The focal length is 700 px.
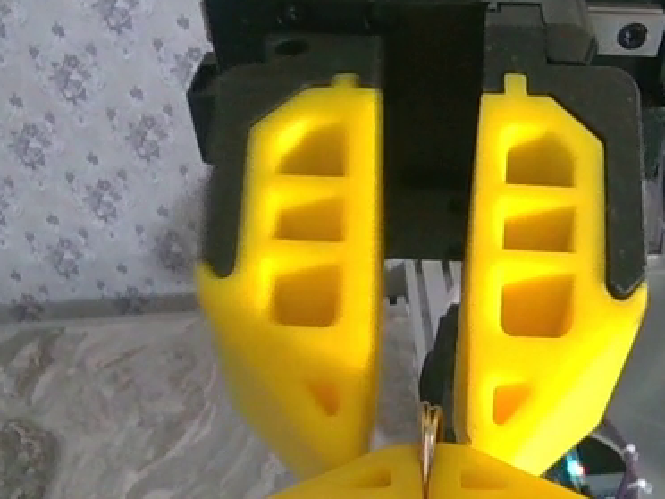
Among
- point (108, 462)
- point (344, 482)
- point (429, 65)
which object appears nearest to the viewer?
point (344, 482)

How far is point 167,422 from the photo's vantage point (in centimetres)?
60.2

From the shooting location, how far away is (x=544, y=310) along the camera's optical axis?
103 mm

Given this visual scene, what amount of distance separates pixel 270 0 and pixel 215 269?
5.4 centimetres

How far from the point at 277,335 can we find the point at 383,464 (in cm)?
2.5

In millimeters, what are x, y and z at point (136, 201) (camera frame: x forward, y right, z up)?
(761, -203, 51)

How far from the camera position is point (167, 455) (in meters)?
0.570

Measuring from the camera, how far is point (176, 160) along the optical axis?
2.418ft

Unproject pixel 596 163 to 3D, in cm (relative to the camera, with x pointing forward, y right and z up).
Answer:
(10.6, 4.1, 1.3)

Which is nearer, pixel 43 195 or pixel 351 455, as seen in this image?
pixel 351 455

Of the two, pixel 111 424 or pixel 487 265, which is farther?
pixel 111 424

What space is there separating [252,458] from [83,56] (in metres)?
0.408

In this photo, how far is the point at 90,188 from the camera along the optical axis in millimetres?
756

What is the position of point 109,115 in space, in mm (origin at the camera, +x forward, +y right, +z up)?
(715, -218, 133)

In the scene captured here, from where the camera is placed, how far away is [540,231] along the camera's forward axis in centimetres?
10.6

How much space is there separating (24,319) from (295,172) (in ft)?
2.618

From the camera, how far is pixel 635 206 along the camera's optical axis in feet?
0.334

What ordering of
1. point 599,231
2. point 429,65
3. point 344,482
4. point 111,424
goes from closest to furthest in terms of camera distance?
point 344,482, point 599,231, point 429,65, point 111,424

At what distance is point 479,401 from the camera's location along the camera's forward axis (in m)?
0.093

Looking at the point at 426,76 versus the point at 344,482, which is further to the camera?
the point at 426,76

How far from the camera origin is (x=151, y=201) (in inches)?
29.94

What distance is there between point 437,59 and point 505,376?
66mm
